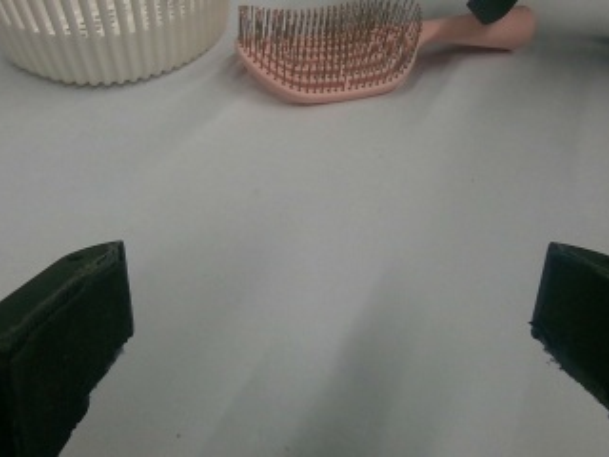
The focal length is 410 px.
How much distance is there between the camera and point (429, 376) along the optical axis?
154 mm

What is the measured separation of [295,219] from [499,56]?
0.780 feet

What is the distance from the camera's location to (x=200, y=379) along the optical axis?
0.143m

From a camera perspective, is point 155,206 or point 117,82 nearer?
point 155,206

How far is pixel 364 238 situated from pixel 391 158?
0.061 metres

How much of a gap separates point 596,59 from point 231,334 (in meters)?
0.361

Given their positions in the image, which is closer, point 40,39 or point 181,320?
point 181,320

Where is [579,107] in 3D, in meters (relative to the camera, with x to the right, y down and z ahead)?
(0.189, -0.083, 0.286)

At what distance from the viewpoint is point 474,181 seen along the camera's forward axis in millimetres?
226

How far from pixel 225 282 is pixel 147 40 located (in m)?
0.145

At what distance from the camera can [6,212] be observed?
17.5 centimetres

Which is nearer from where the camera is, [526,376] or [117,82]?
[526,376]

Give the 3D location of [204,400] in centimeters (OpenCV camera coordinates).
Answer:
(-3.4, 5.8, 13.8)

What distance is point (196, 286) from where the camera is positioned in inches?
6.49

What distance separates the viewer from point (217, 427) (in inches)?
5.28

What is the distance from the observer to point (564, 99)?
0.290 metres

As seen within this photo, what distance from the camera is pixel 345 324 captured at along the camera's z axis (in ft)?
0.534
